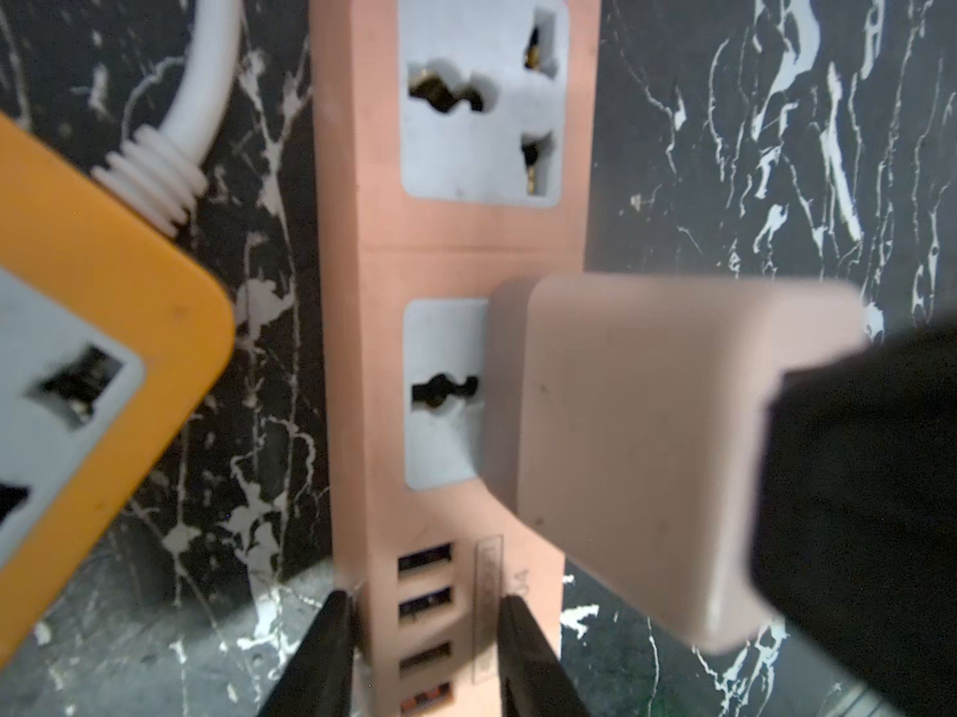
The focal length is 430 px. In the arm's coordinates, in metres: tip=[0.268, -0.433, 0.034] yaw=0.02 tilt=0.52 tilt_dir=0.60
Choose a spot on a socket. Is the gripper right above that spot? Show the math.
Socket: pixel (440, 222)
Spot straight below the gripper: (430, 620)
Error right in the image ≈ -0.004 m
Error up in the image ≈ 0.077 m
Image right, in the arm's axes = (cos(yaw), sin(yaw)) = (cos(0.02), sin(0.02)) = (1.000, 0.020)
Image up, in the arm's axes = (-sin(yaw), cos(yaw)) = (-0.020, 1.000)
Move = error right · image right + error up · image up = -0.004 · (1.000, 0.020) + 0.077 · (-0.020, 1.000) = (-0.006, 0.077) m
New position = tip + move = (0.268, -0.433) + (-0.006, 0.077) = (0.262, -0.356) m
Length of the move = √((-0.006)² + 0.077²) = 0.077 m
Lined up (within 0.02 m)? 0.077 ≥ 0.02, so no
